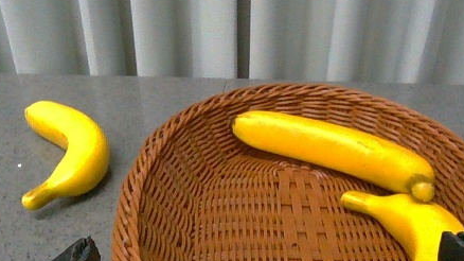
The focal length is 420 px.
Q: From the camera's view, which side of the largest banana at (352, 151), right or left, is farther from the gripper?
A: right
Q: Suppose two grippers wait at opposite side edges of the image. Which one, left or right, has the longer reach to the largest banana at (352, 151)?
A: left
